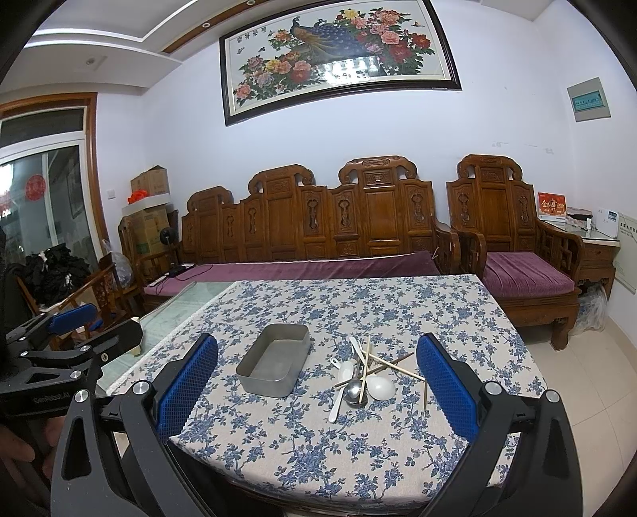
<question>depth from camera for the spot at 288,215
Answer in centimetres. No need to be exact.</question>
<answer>172 cm</answer>
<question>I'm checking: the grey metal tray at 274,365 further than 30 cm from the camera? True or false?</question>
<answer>True</answer>
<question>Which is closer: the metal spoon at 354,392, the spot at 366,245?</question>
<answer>The metal spoon at 354,392</answer>
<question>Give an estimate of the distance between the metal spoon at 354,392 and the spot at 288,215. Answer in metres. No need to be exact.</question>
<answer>1.45 m</answer>
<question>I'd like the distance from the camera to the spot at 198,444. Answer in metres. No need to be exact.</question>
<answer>0.34 m</answer>
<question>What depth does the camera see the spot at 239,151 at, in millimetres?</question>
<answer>1733 mm</answer>
